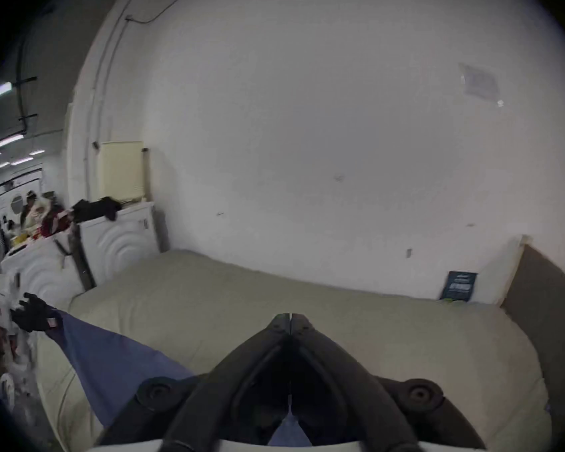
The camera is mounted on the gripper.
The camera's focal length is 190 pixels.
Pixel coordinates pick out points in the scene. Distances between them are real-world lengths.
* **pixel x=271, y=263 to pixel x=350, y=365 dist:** 940 mm
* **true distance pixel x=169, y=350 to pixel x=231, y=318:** 250 mm
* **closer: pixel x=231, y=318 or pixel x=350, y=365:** pixel x=350, y=365
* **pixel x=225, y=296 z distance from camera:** 745 mm
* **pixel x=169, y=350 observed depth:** 440 mm
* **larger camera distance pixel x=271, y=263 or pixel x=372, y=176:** pixel x=271, y=263
